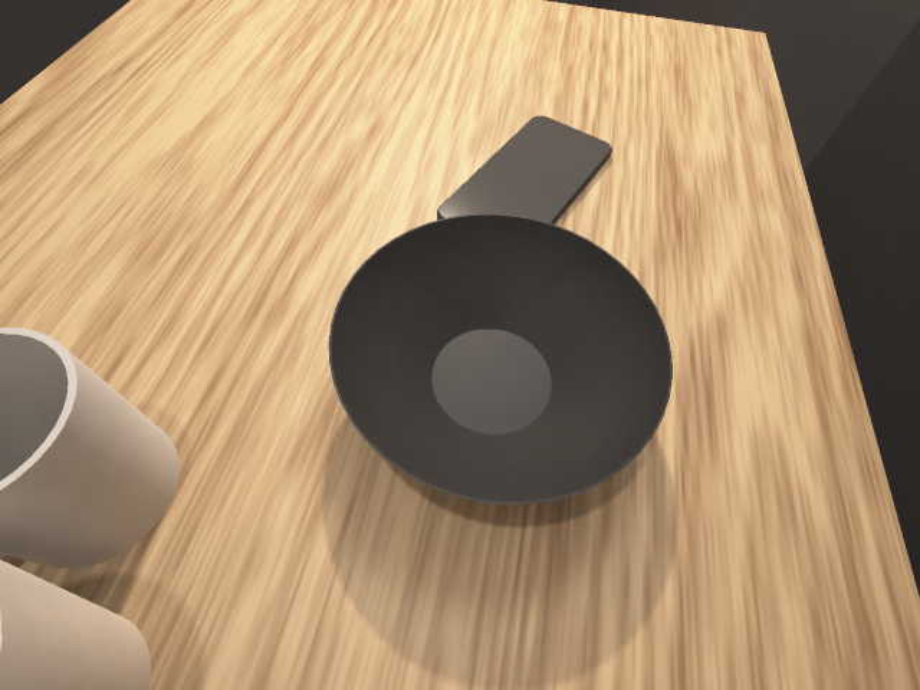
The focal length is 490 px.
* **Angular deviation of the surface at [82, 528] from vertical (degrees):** 0
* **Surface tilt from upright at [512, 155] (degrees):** 90
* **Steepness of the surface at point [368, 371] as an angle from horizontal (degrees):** 45
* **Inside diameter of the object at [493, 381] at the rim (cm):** 16.8
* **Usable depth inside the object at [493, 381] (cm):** 4.8
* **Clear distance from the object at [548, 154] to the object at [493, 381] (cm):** 3.5
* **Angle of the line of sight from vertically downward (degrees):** 33
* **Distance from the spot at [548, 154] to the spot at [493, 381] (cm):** 21.0
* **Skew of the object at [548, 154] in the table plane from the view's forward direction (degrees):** 30
